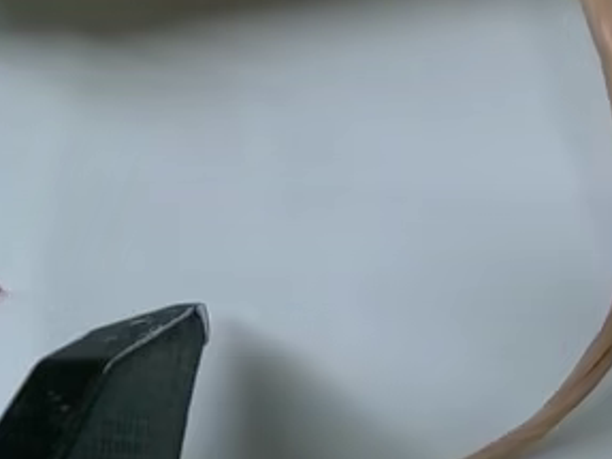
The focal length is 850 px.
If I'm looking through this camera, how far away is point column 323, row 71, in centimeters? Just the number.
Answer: 12
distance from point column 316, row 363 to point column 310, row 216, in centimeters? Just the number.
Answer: 2
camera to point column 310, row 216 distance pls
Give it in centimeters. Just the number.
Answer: 12
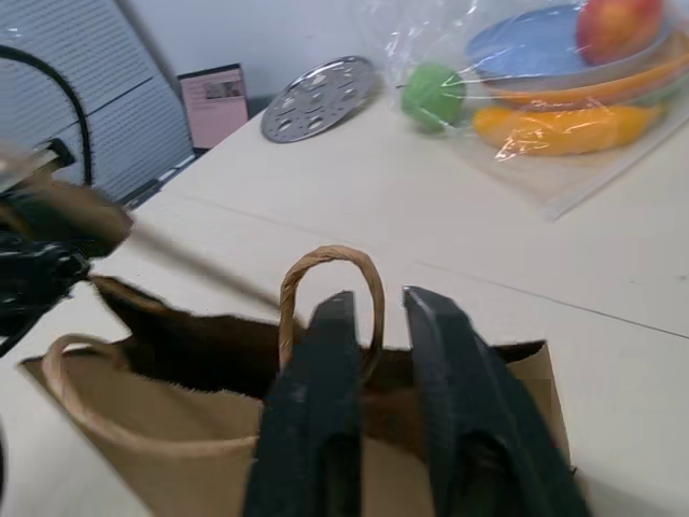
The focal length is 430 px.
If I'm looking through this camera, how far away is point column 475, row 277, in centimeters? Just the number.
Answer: 32
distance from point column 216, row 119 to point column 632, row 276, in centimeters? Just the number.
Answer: 94
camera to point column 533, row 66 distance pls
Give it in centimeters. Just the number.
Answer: 40
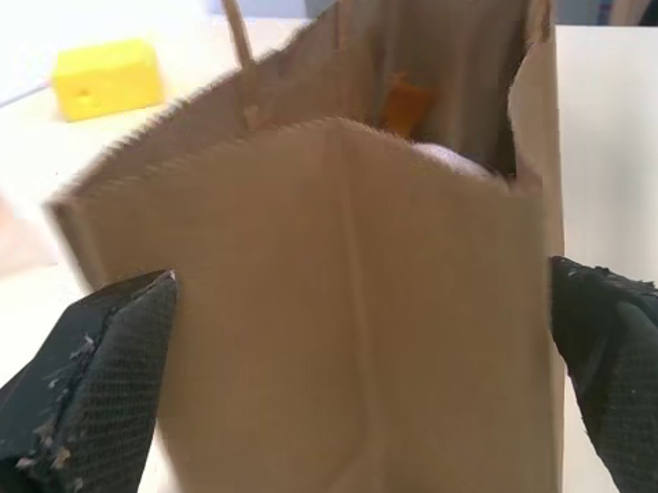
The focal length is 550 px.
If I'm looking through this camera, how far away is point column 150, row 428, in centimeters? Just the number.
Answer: 8
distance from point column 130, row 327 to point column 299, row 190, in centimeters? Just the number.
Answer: 6
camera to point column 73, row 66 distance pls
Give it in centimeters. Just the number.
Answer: 53
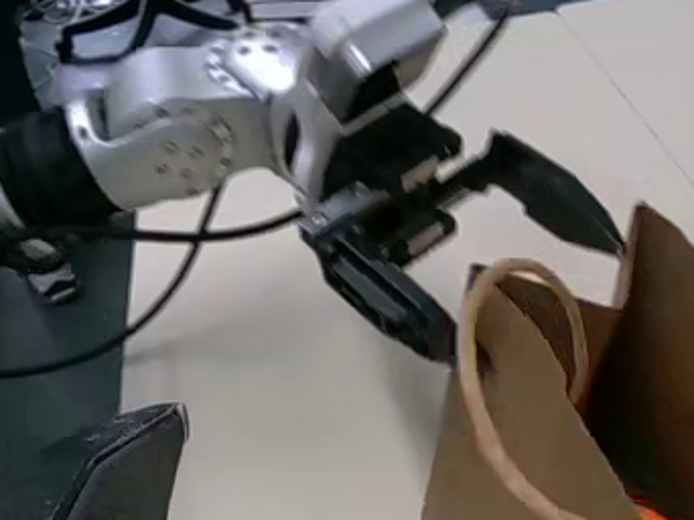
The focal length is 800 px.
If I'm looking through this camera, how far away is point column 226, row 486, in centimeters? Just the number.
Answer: 39
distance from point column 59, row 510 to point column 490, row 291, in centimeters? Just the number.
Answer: 20
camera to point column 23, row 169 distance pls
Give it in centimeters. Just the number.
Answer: 37
